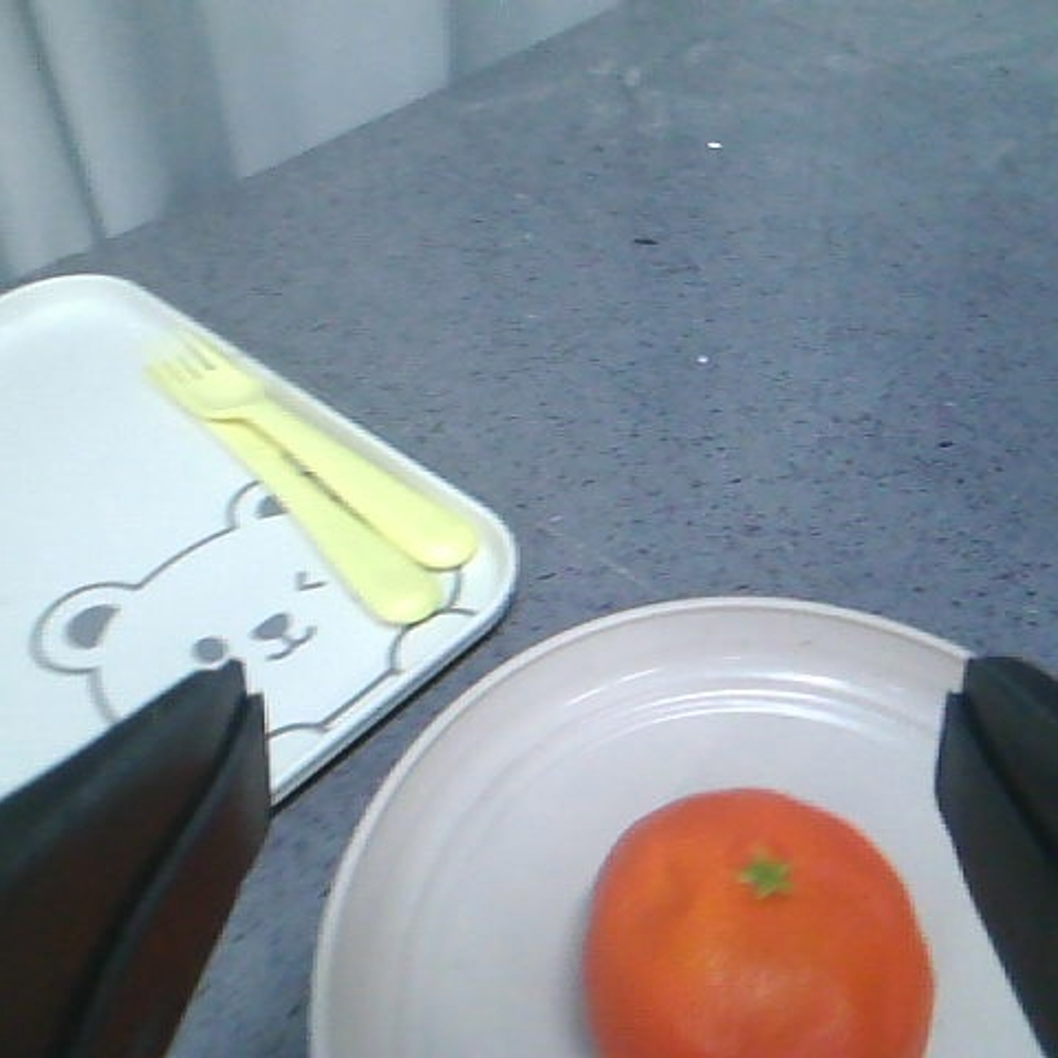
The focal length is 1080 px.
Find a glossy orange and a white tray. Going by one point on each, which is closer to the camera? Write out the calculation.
Glossy orange: at (754, 926), depth ≈ 19.8 cm
White tray: at (82, 538), depth ≈ 34.8 cm
Compare the depths: 19.8 < 34.8
Closer to the camera: glossy orange
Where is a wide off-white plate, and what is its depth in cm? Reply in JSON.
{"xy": [646, 706], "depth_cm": 29.1}
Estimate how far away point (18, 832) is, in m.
0.072
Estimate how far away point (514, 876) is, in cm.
26.2
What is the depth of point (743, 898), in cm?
20.2
